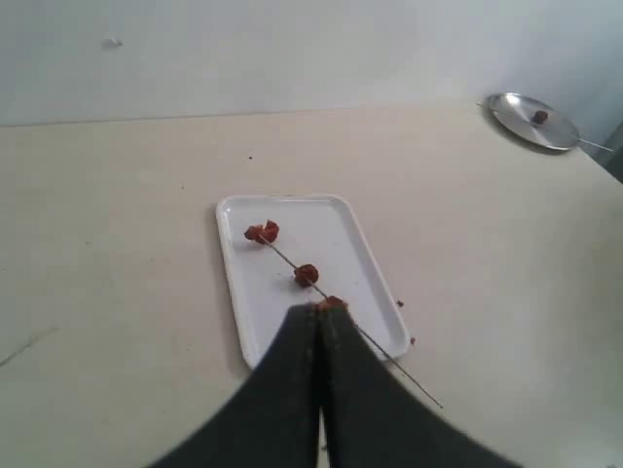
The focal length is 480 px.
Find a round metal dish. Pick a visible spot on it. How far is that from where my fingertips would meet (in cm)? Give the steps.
Where the fingertips would meet: pixel (316, 340), depth: about 12.0 cm
Round metal dish: pixel (526, 121), depth: about 101.7 cm
Forward = object depth - fingertip depth = 101.7 - 12.0 = 89.7 cm
Right of the fingertips: about 45.3 cm
Down from the fingertips: about -22.3 cm
Distance = sqrt(forward^2 + right^2 + down^2) = sqrt(89.7^2 + 45.3^2 + (-22.3)^2) = 102.9 cm
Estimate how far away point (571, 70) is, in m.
1.138
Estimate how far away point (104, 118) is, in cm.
70.4
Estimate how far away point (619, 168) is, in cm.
126.7
